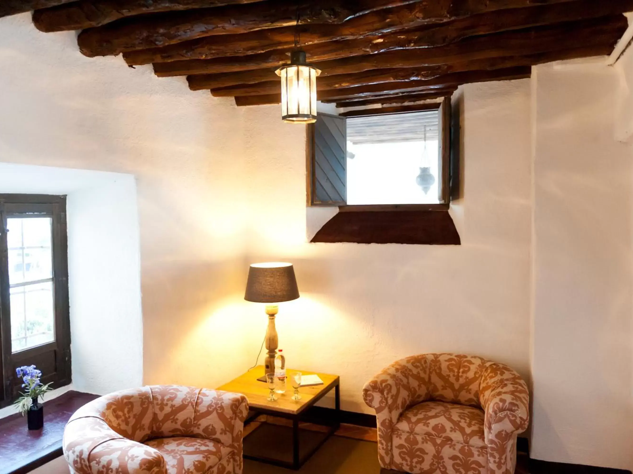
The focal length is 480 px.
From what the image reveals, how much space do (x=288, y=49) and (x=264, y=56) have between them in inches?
5.8

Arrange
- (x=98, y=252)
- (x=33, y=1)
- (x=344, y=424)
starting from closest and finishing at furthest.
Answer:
1. (x=33, y=1)
2. (x=98, y=252)
3. (x=344, y=424)

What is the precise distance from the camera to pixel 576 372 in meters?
2.78

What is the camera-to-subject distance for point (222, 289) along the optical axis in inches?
142

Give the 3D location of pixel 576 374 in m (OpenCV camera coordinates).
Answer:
(1.53, 0.81, 2.78)

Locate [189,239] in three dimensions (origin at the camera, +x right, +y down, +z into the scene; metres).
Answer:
(-0.86, 0.01, 3.28)

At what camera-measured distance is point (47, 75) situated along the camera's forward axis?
237 centimetres

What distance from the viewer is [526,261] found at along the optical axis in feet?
10.1

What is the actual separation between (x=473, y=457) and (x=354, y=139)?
2.61 m

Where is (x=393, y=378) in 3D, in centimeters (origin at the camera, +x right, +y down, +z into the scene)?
(47, 87, 294)

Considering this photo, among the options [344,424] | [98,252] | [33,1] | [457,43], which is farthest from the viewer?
[344,424]

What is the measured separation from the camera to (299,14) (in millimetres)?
2008

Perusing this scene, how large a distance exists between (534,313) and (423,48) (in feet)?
5.51

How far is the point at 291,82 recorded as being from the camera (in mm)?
1943

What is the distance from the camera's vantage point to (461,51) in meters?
2.53

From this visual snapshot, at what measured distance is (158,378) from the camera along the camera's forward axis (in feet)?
9.94

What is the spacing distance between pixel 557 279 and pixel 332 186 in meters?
1.69

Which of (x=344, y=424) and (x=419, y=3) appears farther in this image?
(x=344, y=424)

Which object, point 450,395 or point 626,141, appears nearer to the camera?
point 626,141

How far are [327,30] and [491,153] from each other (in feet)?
4.84

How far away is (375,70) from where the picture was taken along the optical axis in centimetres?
299

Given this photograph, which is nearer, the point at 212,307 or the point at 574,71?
the point at 574,71

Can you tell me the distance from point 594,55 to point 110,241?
2.98 metres
